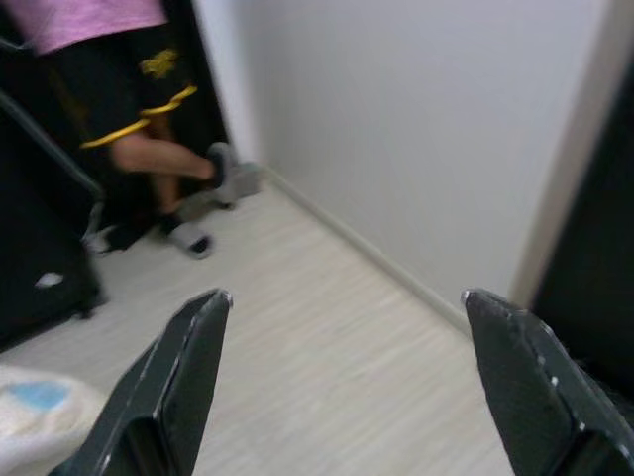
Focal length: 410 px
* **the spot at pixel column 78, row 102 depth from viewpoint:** 100.7 centimeters
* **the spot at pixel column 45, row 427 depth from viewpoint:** 49.0 centimeters
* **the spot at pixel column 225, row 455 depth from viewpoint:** 87.0 centimeters
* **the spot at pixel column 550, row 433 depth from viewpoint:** 7.1 centimeters
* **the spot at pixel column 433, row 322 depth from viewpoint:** 99.6 centimeters
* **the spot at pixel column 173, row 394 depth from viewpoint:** 7.1 centimeters
